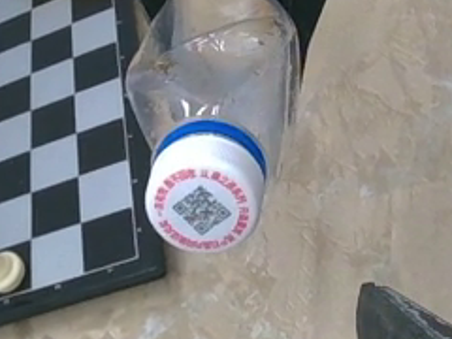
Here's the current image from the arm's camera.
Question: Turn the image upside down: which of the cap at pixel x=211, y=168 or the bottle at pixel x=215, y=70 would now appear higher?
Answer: the cap

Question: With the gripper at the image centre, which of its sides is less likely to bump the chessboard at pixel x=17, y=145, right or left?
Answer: right

